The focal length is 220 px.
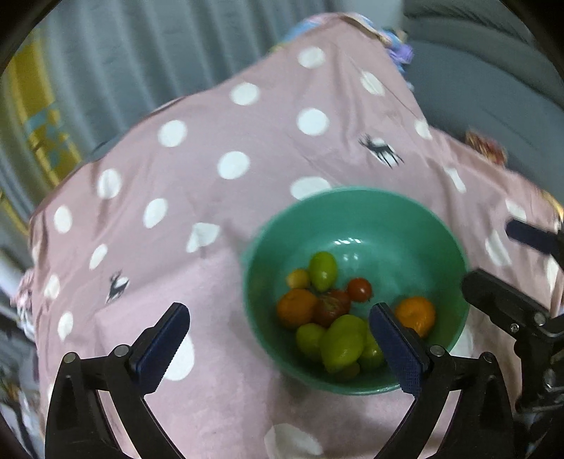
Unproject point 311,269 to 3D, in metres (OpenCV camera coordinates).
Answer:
(0.034, 0.031, 0.235)

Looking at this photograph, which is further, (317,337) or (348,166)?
(348,166)

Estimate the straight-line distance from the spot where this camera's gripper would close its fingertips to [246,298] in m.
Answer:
0.049

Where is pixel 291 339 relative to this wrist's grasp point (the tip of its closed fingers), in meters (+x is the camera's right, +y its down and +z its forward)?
(0.011, 0.060, 0.065)

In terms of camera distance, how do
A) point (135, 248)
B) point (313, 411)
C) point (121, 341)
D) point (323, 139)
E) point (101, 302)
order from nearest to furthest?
point (313, 411)
point (121, 341)
point (101, 302)
point (135, 248)
point (323, 139)

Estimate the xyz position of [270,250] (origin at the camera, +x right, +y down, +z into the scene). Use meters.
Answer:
(-0.010, 0.009, 0.222)

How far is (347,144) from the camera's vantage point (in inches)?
16.16

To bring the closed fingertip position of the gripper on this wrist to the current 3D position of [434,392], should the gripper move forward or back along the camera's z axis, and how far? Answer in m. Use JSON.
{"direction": "back", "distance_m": 0.089}

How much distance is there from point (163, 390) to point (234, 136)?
0.491m

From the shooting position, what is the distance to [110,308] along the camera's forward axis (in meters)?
0.249

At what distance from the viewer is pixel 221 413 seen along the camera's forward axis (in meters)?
0.166

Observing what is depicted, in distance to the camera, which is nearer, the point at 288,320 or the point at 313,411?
the point at 313,411

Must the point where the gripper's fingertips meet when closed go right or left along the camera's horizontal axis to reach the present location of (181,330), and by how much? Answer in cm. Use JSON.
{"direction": "left", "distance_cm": 4.8}

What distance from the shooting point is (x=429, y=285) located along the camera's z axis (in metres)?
0.195

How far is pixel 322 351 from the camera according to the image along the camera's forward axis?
0.506ft

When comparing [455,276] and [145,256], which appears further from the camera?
[145,256]

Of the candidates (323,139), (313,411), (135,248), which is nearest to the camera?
(313,411)

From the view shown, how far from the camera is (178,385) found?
194 mm

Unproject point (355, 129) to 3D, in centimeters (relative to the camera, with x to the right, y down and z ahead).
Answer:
(16.5, -24.2, 40.8)

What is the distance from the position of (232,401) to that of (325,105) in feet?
1.807

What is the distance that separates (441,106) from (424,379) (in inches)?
25.07

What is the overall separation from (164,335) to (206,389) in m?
0.167

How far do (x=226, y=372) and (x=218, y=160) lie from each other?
409 millimetres

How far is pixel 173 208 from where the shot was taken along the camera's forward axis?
40.4cm

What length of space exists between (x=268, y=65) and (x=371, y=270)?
53.9 cm

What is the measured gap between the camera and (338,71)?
1.242 ft

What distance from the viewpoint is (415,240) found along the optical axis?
214 mm
